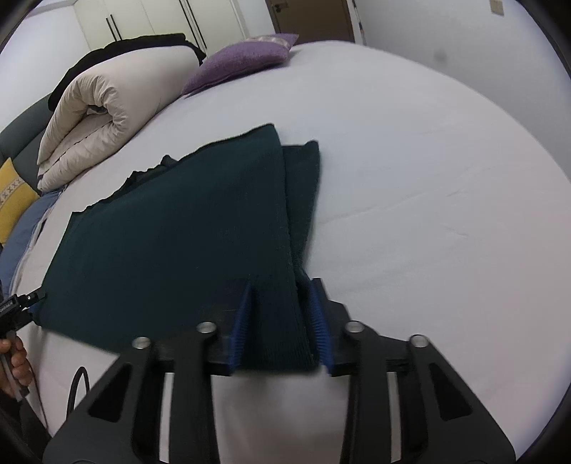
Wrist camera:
Assess if the spot at (151, 352) is at a larger distance from the camera than the spot at (223, 307).
Answer: nope
Quick one: depth of the spot at (203, 373)? Report lengths in cm. Leave out the unit.
Answer: 5.7
distance from camera to the spot at (228, 351)? Report lengths in cm. Leave out the unit.
Answer: 6.9
How far is the spot at (115, 185) from where the picture was taken? Report lengths in cm. Leave out the unit.
Answer: 37.5
How far back from the lens is the spot at (375, 340)? Report lengths in cm. Leave out the unit.
Answer: 7.1
What's the z-distance of the spot at (211, 116) from the camera? Report lengths in cm. Leave out the unit.
Answer: 42.8
